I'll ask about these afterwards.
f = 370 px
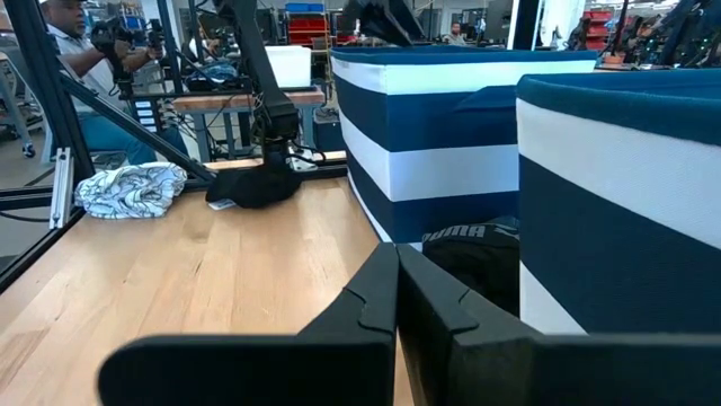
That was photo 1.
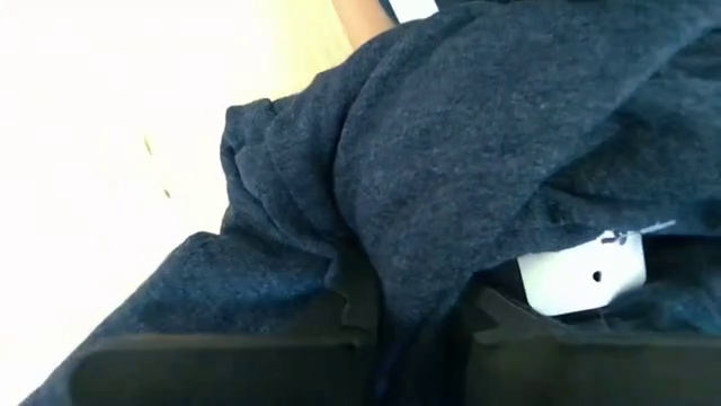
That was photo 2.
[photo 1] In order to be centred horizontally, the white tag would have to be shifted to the right.
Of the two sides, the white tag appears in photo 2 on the right.
